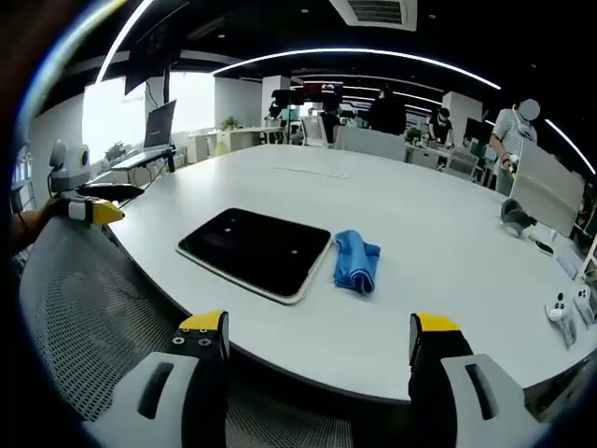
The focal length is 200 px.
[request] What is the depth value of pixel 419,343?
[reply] 0.073 m, roughly.
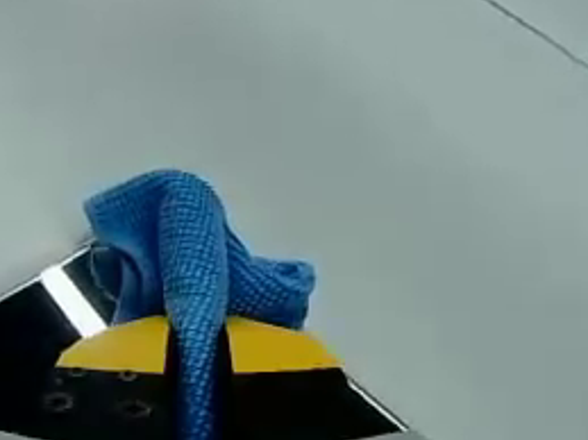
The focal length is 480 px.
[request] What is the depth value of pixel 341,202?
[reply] 0.189 m, roughly.
